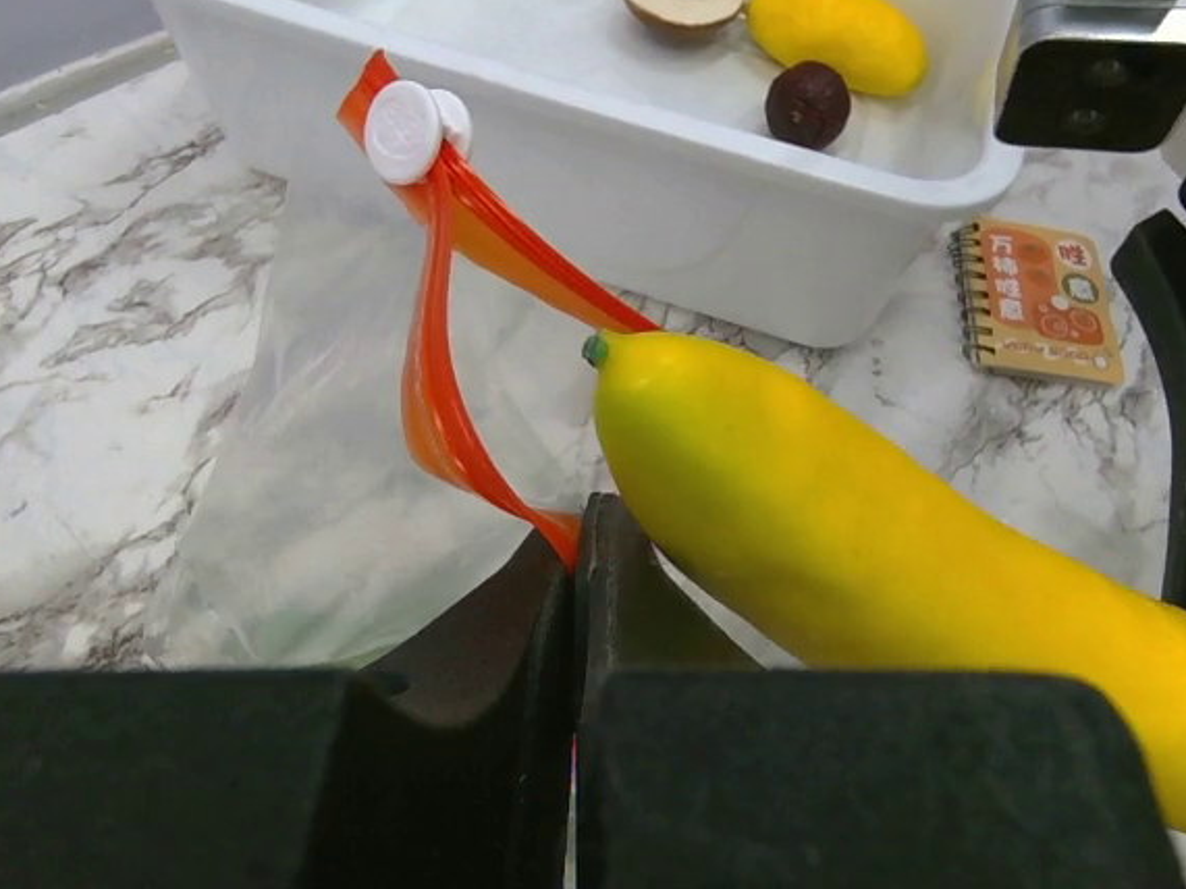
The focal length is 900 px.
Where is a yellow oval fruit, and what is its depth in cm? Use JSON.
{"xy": [815, 17], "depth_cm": 55.3}
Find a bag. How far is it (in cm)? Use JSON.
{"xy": [374, 433], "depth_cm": 43.3}
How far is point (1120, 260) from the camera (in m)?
0.217
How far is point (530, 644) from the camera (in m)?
0.086
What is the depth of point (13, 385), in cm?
43.2
